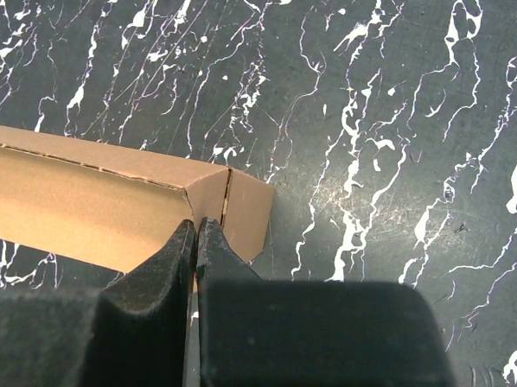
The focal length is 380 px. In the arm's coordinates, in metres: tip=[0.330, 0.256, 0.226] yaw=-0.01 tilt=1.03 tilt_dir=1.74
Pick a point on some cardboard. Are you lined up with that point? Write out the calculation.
Cardboard: at (87, 200)
Where the gripper would land if lowered straight down: (247, 229)
Offset right in the picture ≈ -0.068 m
Offset up in the picture ≈ 0.015 m
Picture right, in the arm's axes = (cos(yaw), sin(yaw)) = (cos(-0.01), sin(-0.01)) = (1.000, -0.010)
Picture up, in the arm's axes = (-sin(yaw), cos(yaw)) = (0.010, 1.000)
Move = offset right * picture right + offset up * picture up = -0.068 * (1.000, -0.010) + 0.015 * (0.010, 1.000) = (-0.068, 0.016) m
New position = tip + move = (0.330, 0.256) + (-0.068, 0.016) = (0.262, 0.272) m
Distance to move = sqrt((-0.068)^2 + 0.016^2) = 0.070 m
Lined up (within 0.02 m)? 0.070 >= 0.02, so no
